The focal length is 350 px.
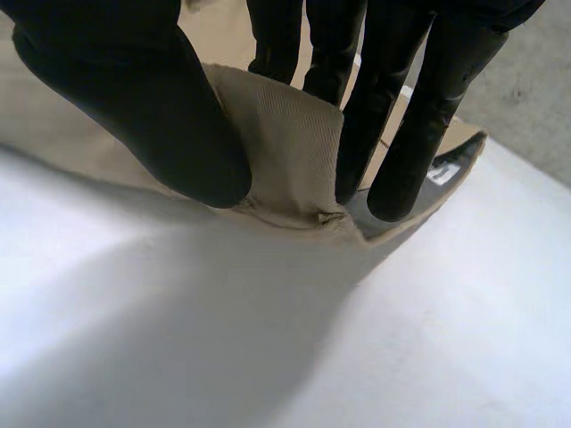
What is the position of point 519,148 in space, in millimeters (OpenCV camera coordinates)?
(398, -105, 585)

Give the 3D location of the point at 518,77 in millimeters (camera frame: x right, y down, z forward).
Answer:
(378, -215, 557)

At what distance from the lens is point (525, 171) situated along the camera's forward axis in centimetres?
53.0

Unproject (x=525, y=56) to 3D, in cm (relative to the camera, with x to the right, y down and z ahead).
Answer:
(38.0, -24.2, 54.5)

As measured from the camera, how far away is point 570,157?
54.9 cm

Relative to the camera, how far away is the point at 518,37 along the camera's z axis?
0.542m

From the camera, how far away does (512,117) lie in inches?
22.73

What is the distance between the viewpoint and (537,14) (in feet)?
1.715

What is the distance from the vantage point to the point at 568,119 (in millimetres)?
537

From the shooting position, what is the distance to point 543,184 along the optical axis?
0.516 meters

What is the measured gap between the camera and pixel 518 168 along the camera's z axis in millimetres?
529

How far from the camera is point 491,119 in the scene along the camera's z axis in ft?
1.956
